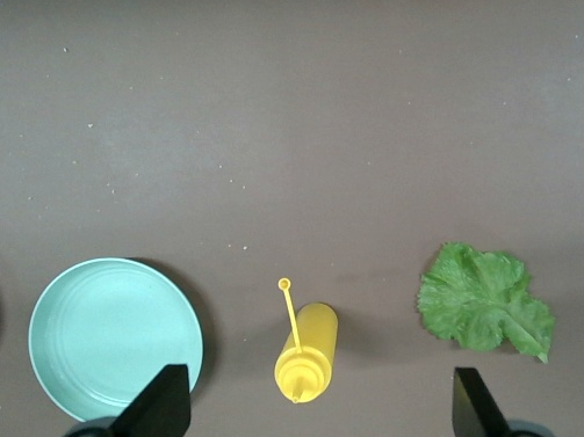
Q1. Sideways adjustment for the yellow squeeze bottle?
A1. Left by 29 millimetres

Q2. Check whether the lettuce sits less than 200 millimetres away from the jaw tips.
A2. No

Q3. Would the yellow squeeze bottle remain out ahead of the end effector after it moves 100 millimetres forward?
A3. Yes

